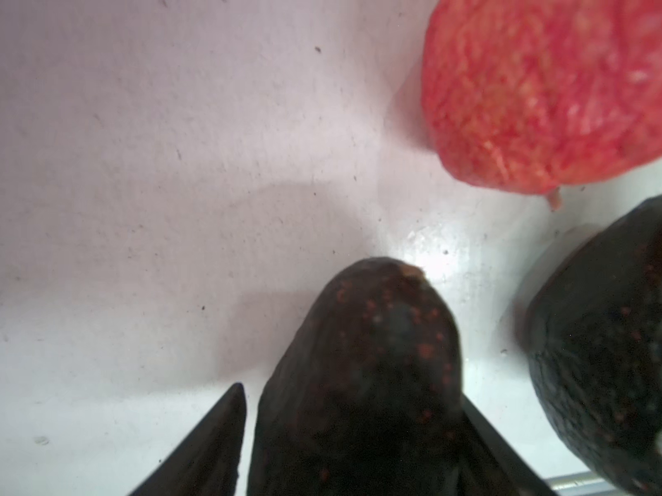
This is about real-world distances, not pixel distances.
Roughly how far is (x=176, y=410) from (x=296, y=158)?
10.9 cm

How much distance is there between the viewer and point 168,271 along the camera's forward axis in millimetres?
100

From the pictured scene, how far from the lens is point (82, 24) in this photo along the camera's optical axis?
0.078m

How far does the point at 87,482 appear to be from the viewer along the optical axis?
0.128 metres

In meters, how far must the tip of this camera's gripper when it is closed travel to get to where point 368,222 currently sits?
0.059

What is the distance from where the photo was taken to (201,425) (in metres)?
0.073

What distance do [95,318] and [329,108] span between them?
11.0 centimetres

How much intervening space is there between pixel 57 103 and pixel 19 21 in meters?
0.020

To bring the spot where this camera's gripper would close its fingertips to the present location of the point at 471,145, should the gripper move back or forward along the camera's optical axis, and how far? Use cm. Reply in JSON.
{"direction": "back", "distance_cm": 3.9}

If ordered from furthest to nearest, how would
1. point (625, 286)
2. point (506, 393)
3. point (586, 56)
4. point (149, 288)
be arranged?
point (506, 393)
point (149, 288)
point (625, 286)
point (586, 56)

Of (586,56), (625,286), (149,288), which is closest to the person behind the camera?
(586,56)

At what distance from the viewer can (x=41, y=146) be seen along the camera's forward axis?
0.087 m

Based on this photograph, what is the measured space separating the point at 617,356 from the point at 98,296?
164 mm

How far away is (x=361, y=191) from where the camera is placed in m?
0.094

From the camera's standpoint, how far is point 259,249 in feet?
0.326

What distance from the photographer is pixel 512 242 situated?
103 mm

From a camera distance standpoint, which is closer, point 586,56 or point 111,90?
point 586,56

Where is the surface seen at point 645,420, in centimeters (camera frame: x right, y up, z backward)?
(8.0, -4.1, -6.9)

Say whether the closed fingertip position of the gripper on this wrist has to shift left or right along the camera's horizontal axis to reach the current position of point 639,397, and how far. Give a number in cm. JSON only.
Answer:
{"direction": "right", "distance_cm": 7.8}

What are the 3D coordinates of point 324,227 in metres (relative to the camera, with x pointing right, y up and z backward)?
(-0.002, 0.007, -0.098)

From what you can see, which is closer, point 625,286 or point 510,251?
point 625,286

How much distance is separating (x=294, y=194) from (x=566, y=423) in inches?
4.53

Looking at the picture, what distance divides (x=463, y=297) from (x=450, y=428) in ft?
0.176

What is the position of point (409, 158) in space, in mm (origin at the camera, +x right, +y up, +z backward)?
(26, 28, -92)

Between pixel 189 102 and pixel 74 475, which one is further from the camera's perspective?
pixel 74 475

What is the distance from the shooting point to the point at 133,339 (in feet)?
0.355

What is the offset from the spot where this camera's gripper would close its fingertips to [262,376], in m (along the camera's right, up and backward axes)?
(-0.030, 0.000, -0.022)
